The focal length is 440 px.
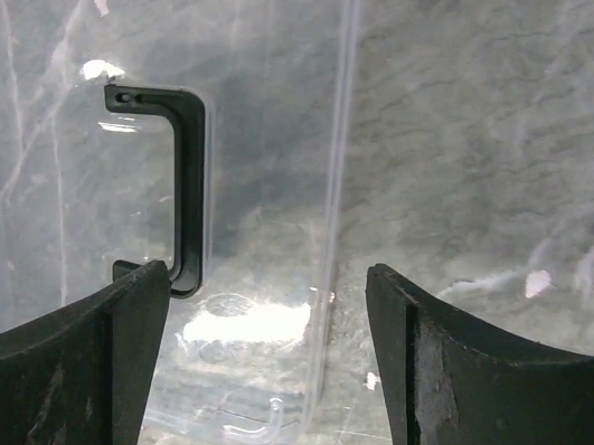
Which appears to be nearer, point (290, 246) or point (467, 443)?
point (467, 443)

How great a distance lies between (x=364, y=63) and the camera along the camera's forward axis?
0.494 ft

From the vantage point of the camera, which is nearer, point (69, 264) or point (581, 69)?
point (581, 69)

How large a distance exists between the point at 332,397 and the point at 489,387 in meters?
0.140

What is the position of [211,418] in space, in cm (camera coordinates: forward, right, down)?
(21.5, -4.2, 9.6)

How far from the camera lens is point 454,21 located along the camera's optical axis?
140 millimetres

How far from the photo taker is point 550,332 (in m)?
0.160

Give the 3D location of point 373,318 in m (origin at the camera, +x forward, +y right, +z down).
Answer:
(0.143, 0.024, 0.031)

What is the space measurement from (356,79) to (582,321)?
116 mm

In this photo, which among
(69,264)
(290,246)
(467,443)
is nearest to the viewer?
(467,443)

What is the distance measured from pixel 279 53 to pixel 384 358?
4.29 inches

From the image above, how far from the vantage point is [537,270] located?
6.11 inches

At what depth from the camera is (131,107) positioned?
0.513 feet

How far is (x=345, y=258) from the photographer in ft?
0.567

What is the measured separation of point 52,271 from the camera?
0.216 m

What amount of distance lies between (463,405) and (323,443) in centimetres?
14.7

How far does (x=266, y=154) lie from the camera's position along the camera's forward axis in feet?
0.555
